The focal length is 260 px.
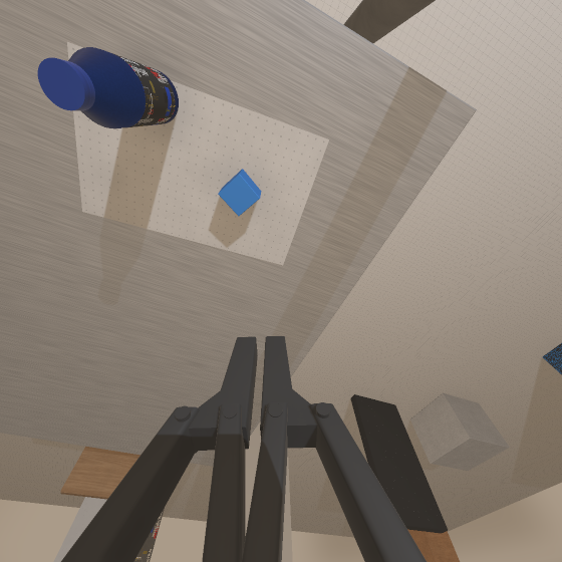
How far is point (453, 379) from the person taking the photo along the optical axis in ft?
6.41

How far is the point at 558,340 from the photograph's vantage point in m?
1.75

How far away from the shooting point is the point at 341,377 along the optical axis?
1.91 meters

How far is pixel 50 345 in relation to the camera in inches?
22.00

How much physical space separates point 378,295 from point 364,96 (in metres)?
1.30

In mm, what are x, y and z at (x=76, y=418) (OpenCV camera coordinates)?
(-557, 376, 710)

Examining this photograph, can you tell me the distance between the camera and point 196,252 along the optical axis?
1.468 ft

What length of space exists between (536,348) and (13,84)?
104.11 inches

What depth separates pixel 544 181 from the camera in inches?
46.48

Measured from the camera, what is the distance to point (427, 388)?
2006 mm

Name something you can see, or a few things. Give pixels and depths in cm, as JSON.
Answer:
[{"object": "bottle", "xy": [109, 88], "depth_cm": 20.9}, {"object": "cube", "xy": [240, 193], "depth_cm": 35.5}]

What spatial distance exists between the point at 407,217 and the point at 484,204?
13.92 inches

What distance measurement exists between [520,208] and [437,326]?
0.77 m

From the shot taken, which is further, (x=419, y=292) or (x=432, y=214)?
(x=419, y=292)

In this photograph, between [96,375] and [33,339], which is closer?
[33,339]

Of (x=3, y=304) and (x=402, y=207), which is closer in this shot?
(x=402, y=207)

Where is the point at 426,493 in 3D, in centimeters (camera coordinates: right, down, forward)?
(89.2, 130.5, 160.0)

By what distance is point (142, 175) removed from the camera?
378mm
